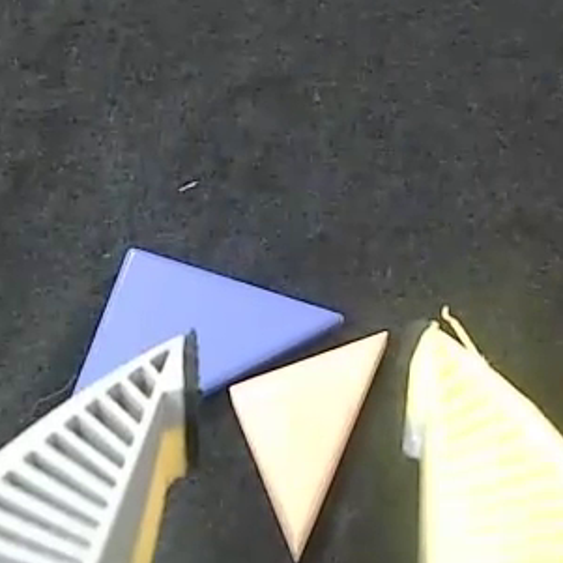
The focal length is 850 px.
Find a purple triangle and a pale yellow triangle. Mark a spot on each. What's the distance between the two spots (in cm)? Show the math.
Purple triangle: pixel (161, 298), depth ~ 17.2 cm
Pale yellow triangle: pixel (294, 410), depth ~ 16.6 cm
Offset in the image plane ~ 3.4 cm
Depth offset = 17.2 - 16.6 = 0.6 cm
Distance = sqrt(offset in the image plane**2 + depth offset**2) = sqrt(3.4**2 + 0.6**2) = 3.5 cm
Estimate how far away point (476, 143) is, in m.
0.20
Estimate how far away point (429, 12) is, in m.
0.22
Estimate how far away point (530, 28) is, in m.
0.22
